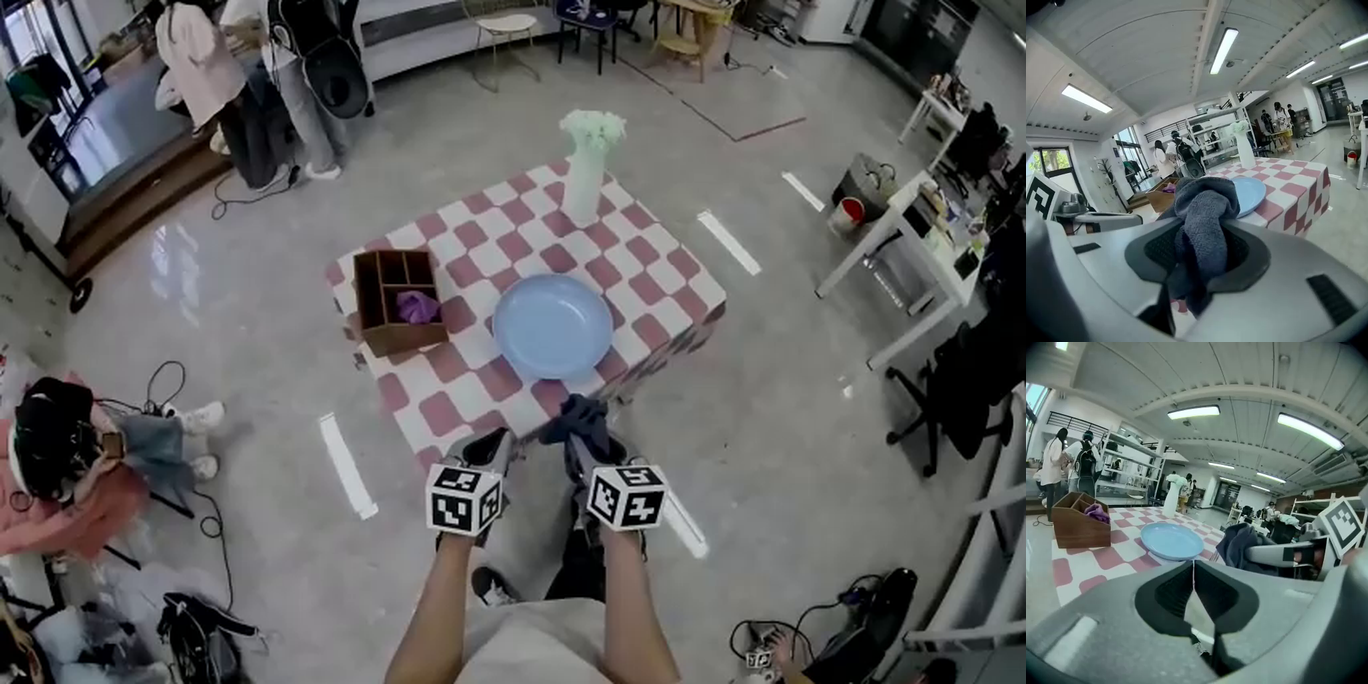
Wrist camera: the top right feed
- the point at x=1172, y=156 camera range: 218.9 centimetres
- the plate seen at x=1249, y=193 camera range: 33.1 centimetres
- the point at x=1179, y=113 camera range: 706.5 centimetres
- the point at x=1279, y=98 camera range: 313.4 centimetres
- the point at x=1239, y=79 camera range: 256.8 centimetres
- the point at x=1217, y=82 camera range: 257.5 centimetres
